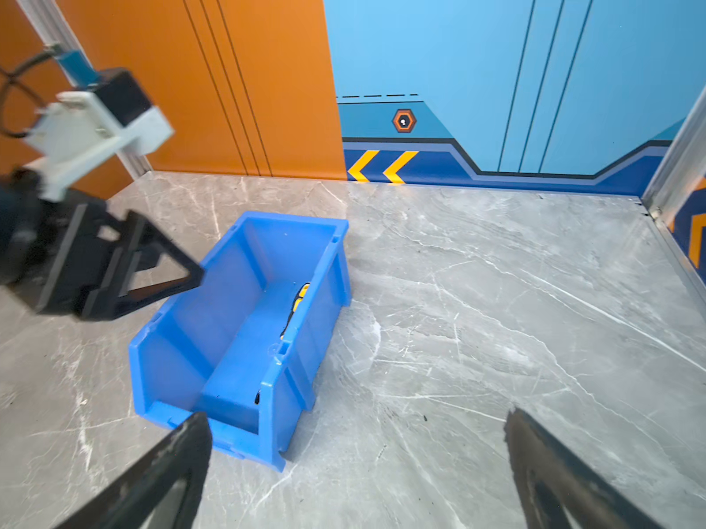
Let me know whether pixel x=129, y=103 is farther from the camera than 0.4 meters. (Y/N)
N
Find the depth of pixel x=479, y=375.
33.3 centimeters
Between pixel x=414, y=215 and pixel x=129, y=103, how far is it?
43.5 centimeters
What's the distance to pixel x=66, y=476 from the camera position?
32.0 centimeters
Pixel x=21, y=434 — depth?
35.7 centimeters
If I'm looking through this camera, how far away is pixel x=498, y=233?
48.6 centimeters
